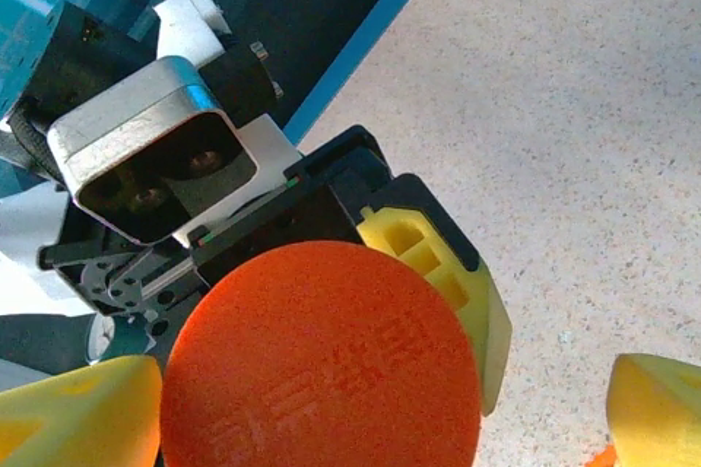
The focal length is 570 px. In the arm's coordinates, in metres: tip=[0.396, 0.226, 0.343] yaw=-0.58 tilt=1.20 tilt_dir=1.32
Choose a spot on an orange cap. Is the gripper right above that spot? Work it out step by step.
Orange cap: pixel (323, 396)
Going straight down, the gripper lands at: (384, 384)
Error right in the image ≈ -0.003 m
Error up in the image ≈ -0.003 m
Image right, in the arm's axes = (cos(yaw), sin(yaw)) = (cos(-0.58), sin(-0.58)) = (0.836, -0.548)
Image up, in the arm's axes = (-sin(yaw), cos(yaw)) = (0.548, 0.836)
Move = error right × image right + error up × image up = -0.003 × (0.836, -0.548) + (-0.003) × (0.548, 0.836) = (-0.004, -0.001) m
Goal = tip + move = (0.396, 0.226) + (-0.004, -0.001) = (0.392, 0.225) m
Length of the move = √((-0.004)² + (-0.001)²) = 0.004 m
Lined up (within 0.02 m)? 0.004 < 0.02, so yes
